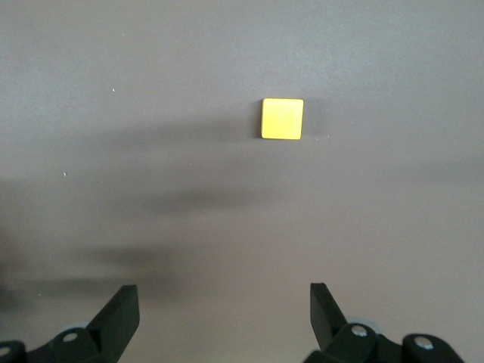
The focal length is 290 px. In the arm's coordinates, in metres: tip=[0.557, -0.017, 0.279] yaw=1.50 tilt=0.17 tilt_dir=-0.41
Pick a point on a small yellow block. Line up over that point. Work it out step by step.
Small yellow block: at (281, 113)
Going straight down, the gripper lands at: (245, 169)
Offset right in the picture ≈ 0.049 m
Offset up in the picture ≈ 0.084 m
Picture right, in the arm's axes = (cos(yaw), sin(yaw)) = (cos(1.50), sin(1.50)) = (0.071, 0.997)
Picture up, in the arm's axes = (-sin(yaw), cos(yaw)) = (-0.997, 0.071)
Move = offset right · picture right + offset up · picture up = 0.049 · (0.071, 0.997) + 0.084 · (-0.997, 0.071) = (-0.080, 0.055) m
New position = tip + move = (0.557, -0.017) + (-0.080, 0.055) = (0.477, 0.038) m
Distance to move = √((-0.080)² + 0.055²) = 0.097 m
Lined up before moving (within 0.02 m)? 0.097 ≥ 0.02, so no
